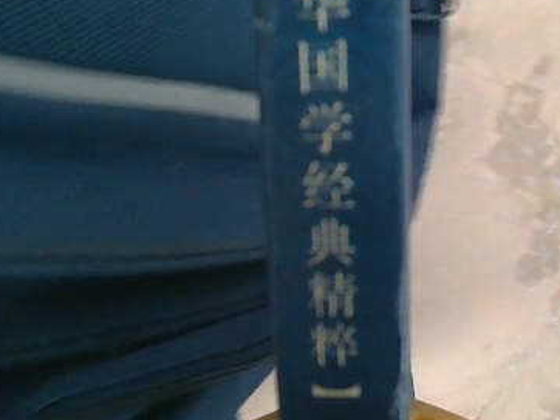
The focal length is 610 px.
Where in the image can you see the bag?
(39, 150)

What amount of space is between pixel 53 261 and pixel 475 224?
0.281 meters

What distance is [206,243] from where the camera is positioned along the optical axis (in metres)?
0.210

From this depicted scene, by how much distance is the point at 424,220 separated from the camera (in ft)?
1.177

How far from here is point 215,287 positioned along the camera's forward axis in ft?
0.724

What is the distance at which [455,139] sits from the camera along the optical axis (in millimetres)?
377

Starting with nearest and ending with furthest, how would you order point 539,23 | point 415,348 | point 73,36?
point 73,36 < point 415,348 < point 539,23

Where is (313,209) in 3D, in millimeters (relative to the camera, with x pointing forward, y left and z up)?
(49, -3, 0)

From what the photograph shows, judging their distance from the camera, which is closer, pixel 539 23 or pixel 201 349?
pixel 201 349

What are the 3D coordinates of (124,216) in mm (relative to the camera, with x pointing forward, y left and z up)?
(195, 48, -2)

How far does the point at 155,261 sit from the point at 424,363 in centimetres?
21.5

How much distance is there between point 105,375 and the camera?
19.7 cm

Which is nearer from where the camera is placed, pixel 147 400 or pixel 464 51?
pixel 147 400

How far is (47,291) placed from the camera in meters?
0.190

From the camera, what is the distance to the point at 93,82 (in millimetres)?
189

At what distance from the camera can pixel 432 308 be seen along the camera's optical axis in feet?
1.186

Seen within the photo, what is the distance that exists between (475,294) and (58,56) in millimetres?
297

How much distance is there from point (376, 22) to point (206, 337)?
0.180 meters
